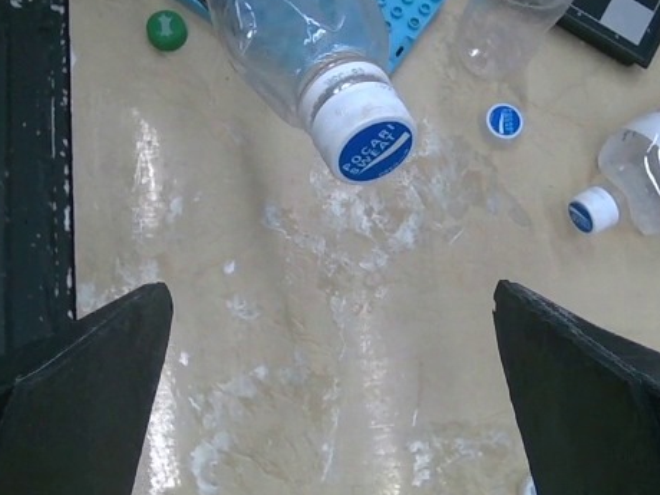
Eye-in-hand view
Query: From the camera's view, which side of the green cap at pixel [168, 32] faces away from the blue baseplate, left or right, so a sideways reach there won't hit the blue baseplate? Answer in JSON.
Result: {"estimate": "left"}
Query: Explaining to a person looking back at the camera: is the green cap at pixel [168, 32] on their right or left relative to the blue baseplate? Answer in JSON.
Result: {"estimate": "right"}
